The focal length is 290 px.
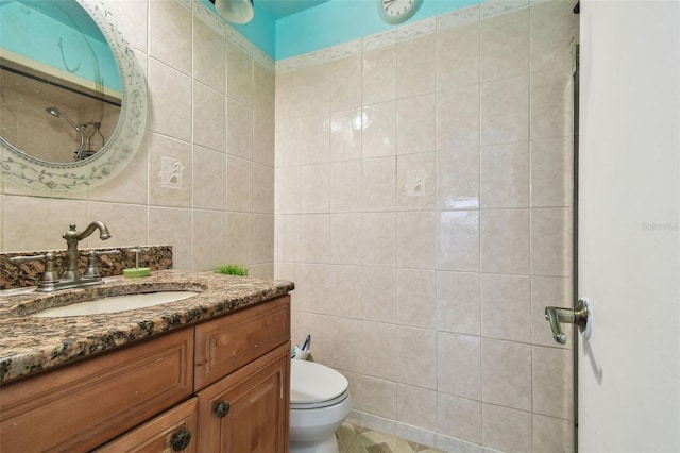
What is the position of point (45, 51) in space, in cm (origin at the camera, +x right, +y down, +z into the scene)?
(-90, -53, 89)

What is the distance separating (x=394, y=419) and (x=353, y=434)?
234 millimetres

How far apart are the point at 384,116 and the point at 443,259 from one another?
82cm

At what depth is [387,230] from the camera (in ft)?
5.13

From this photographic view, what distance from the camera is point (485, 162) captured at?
1.37 m

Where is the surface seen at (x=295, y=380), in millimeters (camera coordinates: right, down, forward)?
(-197, 687, 1310)

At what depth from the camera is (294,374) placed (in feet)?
4.45

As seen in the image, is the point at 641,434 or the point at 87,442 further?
the point at 87,442

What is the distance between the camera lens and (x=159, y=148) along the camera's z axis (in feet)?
3.92

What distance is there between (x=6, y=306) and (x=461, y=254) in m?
1.53

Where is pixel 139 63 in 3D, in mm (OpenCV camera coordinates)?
(-769, -626, 1124)

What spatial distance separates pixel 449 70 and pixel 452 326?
1.26 m

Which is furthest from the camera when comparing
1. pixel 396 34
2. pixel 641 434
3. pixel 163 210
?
pixel 396 34

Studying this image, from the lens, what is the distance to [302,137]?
1.78 meters

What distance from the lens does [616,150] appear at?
420 mm

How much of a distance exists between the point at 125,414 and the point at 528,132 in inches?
63.9

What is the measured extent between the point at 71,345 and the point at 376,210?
1325 millimetres

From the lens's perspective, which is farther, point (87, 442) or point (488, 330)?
point (488, 330)

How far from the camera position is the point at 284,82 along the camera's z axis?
6.06 ft

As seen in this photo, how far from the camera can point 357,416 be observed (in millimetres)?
1628

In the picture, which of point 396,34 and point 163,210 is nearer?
point 163,210

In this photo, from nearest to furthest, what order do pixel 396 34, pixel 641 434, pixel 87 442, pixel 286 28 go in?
pixel 641 434, pixel 87 442, pixel 396 34, pixel 286 28

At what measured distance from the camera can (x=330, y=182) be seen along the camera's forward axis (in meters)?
1.70
